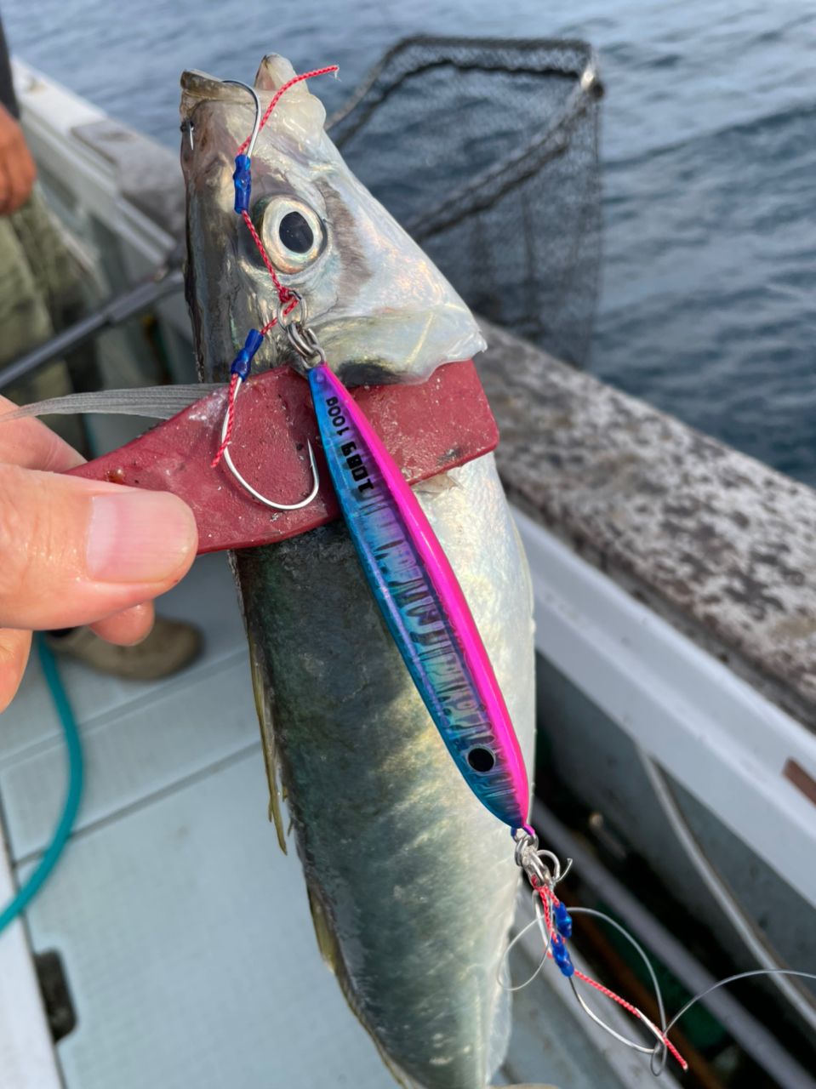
How far should the jaws open to grab the shoe? Give it in centimetres. Return JSON. -> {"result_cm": 9}
How far is the shoe from where the picture was taken? Give it in centimetres. Return JSON. -> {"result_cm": 161}
